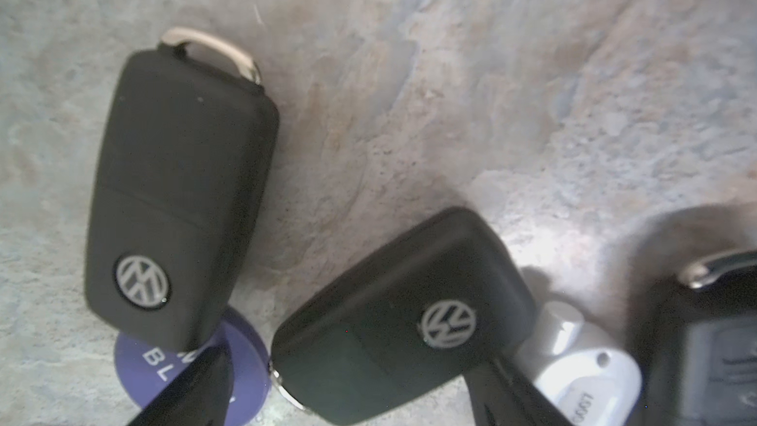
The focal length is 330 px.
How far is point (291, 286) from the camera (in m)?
0.089
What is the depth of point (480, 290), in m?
0.068
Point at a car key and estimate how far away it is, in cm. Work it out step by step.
Location: (403, 320)
Opposite edges: (283, 388), (512, 261)
Size in pixels = √((512 − 283)² + (388 − 261)²) = 262 px
Physical size ≈ 6.2 cm
Depth = focal length × physical size / size in pixels = 330 × 6.2 / 262 = 7.8 cm
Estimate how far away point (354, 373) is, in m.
0.077
